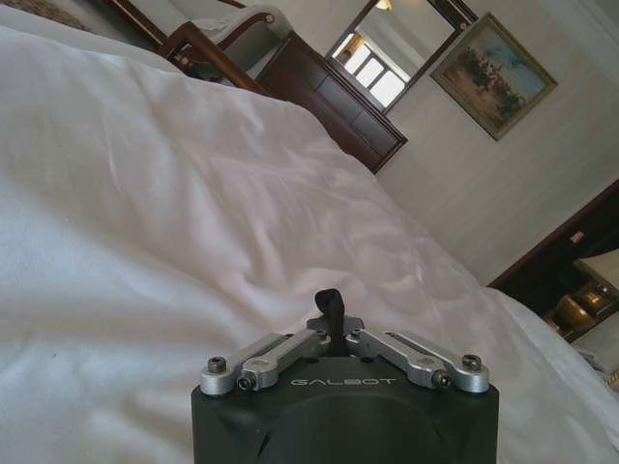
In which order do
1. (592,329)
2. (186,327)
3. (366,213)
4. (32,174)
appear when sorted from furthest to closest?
1. (592,329)
2. (366,213)
3. (186,327)
4. (32,174)

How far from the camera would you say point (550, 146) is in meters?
3.196

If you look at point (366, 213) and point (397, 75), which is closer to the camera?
point (366, 213)

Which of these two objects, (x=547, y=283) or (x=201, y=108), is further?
(x=547, y=283)

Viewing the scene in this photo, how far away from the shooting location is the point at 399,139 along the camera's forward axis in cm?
287.2

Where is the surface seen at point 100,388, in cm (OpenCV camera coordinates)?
(-7.9, 5.6, 14.1)

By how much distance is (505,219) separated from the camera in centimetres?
341.5

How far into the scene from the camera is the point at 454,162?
332.8 cm

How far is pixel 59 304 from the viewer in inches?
5.54

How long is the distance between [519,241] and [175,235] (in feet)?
12.427

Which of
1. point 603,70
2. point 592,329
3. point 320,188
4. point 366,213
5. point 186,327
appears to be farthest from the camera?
point 603,70

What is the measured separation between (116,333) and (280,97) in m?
2.928

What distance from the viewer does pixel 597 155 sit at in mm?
3172

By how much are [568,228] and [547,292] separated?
580 millimetres

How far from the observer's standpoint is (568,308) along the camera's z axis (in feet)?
7.394

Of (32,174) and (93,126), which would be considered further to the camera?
(93,126)

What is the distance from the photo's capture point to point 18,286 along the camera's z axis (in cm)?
13.1

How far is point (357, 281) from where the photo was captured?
0.340 meters

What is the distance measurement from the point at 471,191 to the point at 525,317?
218.7cm

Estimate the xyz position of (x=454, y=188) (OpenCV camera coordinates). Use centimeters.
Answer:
(127.0, -42.9, 339.5)

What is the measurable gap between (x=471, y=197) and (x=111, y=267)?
3586 millimetres

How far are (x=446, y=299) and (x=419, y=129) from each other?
112.43 inches

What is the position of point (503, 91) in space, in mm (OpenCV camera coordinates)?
(1572, -1196, 3105)
